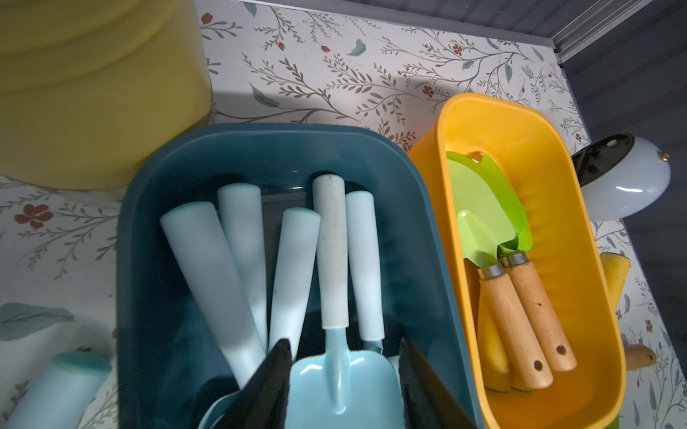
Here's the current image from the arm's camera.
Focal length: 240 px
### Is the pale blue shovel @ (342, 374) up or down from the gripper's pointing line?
Down.

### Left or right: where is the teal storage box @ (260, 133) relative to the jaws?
Left.

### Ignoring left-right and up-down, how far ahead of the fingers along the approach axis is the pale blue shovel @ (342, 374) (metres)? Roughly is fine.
0.02m.

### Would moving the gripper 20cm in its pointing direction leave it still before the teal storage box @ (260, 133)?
No.

